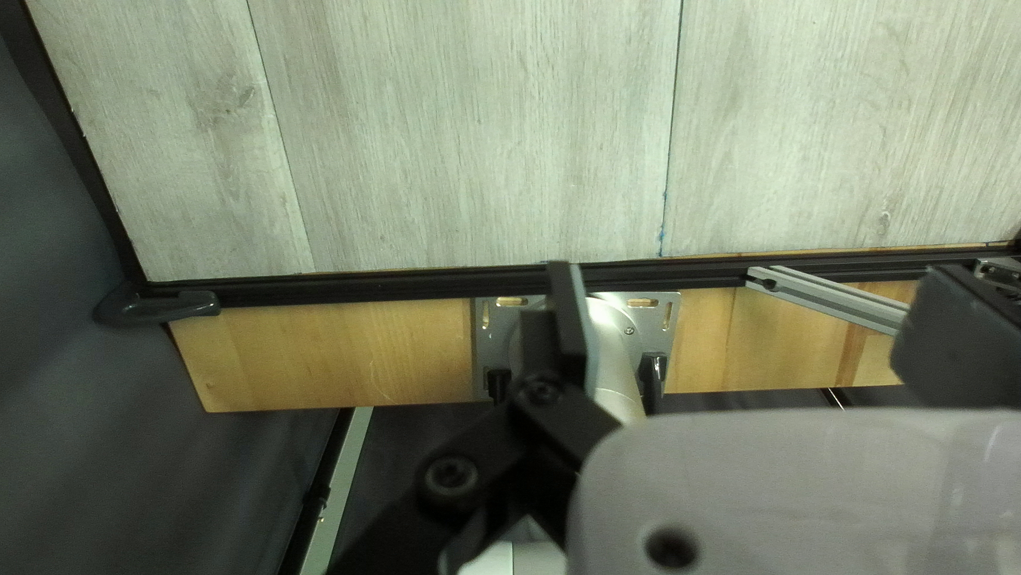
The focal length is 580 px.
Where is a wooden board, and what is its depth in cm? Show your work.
Position in the image: (473, 112)
Endpoints: (283, 135), (669, 135)
Span in the image = 669 - 283 = 386 px
True span ≈ 30.4 cm
Depth = focal length · true span / span in the image = 580 · 30.4 / 386 = 45.7 cm
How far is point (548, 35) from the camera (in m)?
0.416
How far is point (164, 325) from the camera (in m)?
0.551
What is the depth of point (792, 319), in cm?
53.5
